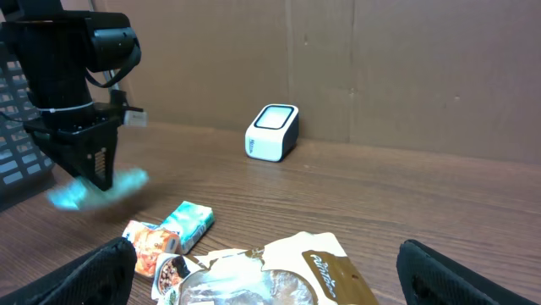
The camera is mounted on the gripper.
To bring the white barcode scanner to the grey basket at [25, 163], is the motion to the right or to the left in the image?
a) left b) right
a

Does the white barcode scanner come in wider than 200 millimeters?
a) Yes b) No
b

